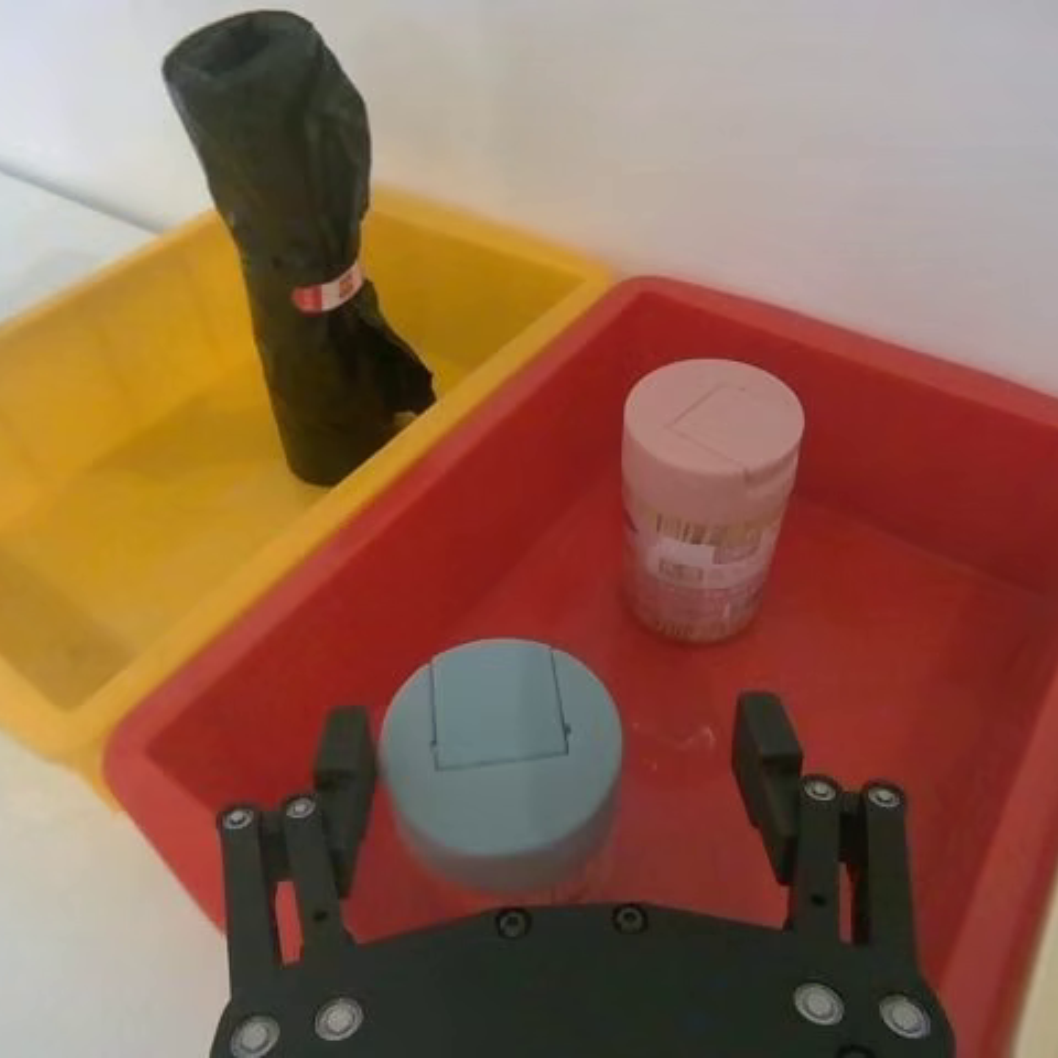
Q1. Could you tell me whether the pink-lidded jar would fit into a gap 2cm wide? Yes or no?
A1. No.

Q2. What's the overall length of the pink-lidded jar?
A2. ~8.8cm.

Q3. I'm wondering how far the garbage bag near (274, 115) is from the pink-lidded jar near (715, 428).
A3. ~14.7cm.

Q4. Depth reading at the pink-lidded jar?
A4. ~23.7cm.

